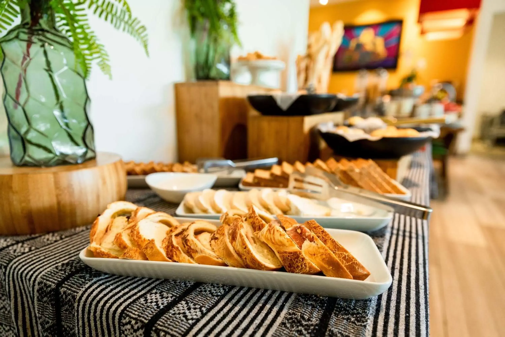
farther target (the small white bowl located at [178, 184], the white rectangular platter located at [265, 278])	the small white bowl
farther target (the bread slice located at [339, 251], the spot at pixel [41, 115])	the spot at pixel [41, 115]
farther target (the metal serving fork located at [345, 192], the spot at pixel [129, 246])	the metal serving fork located at [345, 192]
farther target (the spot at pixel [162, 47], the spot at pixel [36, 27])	the spot at pixel [162, 47]
